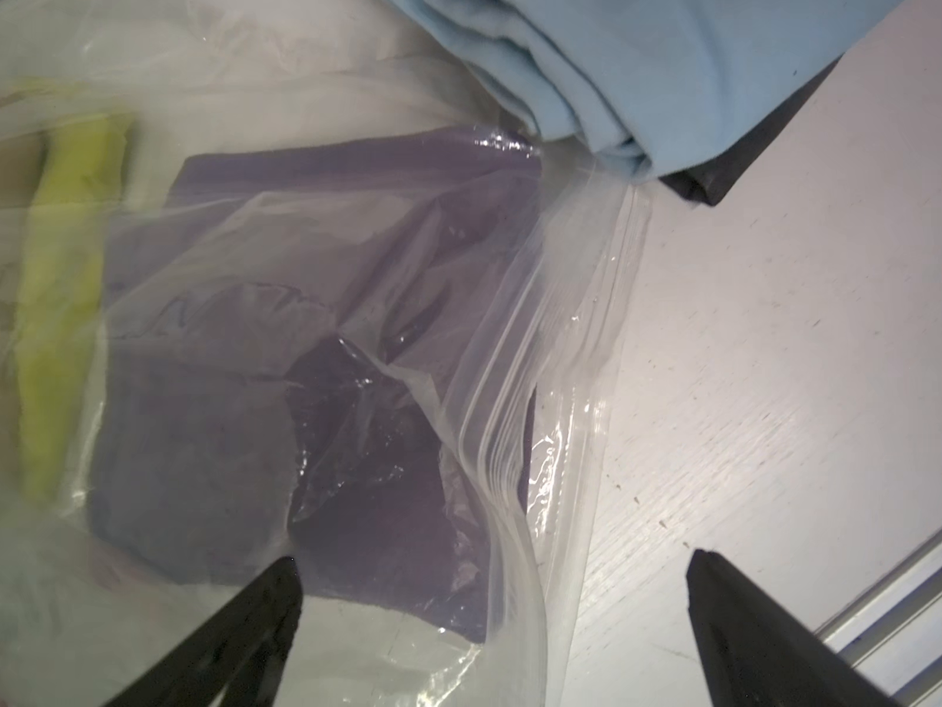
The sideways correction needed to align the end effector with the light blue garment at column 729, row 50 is 9 cm right.
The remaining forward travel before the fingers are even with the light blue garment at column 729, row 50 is 14 cm.
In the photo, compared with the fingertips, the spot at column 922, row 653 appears lower.
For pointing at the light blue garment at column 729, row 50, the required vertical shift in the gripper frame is up.
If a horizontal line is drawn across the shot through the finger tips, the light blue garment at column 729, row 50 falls above it.
